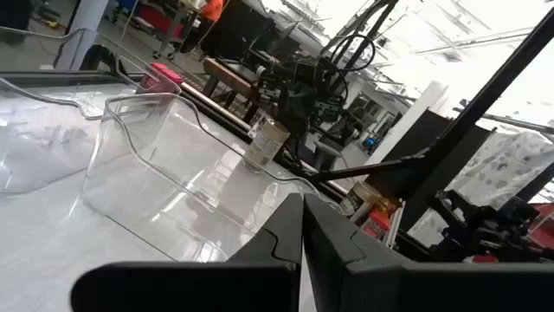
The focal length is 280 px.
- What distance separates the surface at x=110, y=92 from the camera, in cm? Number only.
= 53.3
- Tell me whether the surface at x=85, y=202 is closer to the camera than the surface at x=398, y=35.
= yes
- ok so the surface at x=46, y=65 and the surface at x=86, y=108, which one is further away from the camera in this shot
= surface at x=46, y=65
